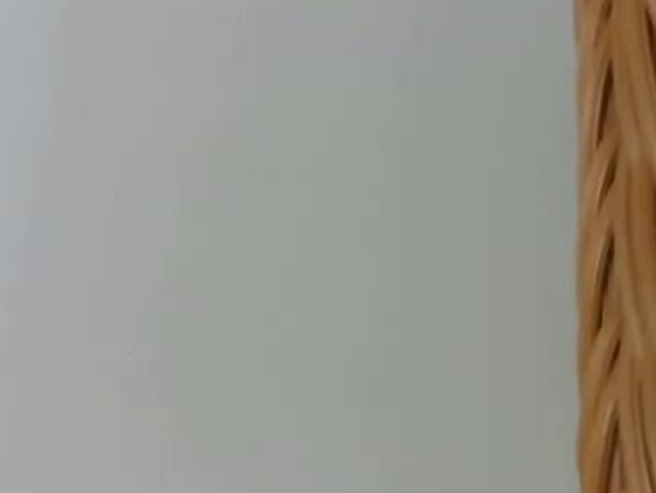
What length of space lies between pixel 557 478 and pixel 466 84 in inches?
3.23

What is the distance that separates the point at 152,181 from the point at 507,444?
8.4 cm

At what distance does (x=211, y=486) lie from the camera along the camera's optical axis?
21.5 cm

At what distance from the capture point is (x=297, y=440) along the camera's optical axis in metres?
0.222

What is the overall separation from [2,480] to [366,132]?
95mm

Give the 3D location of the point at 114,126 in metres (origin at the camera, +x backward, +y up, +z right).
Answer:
(-0.228, 0.022, -0.039)

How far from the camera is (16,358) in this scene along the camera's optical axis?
212mm

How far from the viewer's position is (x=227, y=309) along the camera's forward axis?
0.225 meters

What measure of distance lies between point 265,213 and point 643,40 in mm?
103

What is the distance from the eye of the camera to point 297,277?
0.230 metres

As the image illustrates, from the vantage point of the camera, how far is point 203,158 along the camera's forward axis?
0.758 ft

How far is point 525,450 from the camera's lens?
234 mm

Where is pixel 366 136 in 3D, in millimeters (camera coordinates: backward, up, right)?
(-242, 22, 8)

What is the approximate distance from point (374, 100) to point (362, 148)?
0.011m

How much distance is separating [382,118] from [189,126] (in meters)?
0.039

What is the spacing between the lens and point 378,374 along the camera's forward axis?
230 mm

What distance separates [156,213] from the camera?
226 millimetres

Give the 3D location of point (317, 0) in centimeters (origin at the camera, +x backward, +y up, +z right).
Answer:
(-24.7, 4.8, -0.2)
